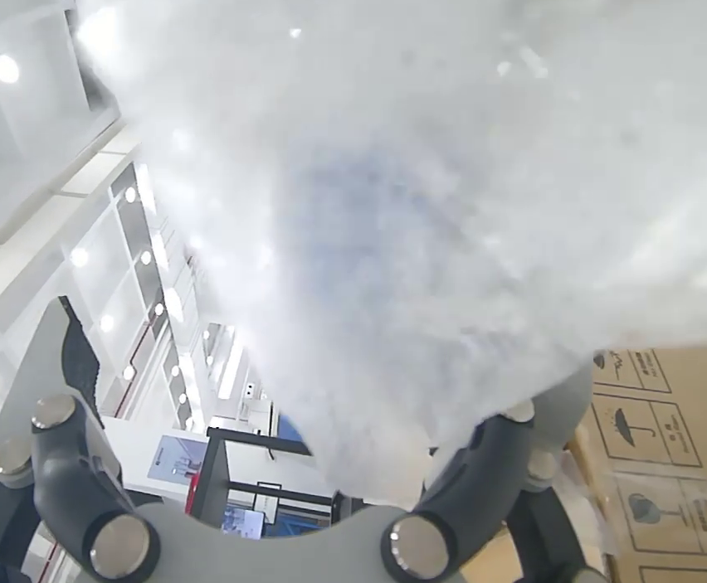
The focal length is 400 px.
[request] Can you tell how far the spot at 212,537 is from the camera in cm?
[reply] 6.5
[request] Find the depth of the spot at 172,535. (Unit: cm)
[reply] 6.5
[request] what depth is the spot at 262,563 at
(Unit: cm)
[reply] 6.2
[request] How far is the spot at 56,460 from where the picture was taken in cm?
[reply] 7.1
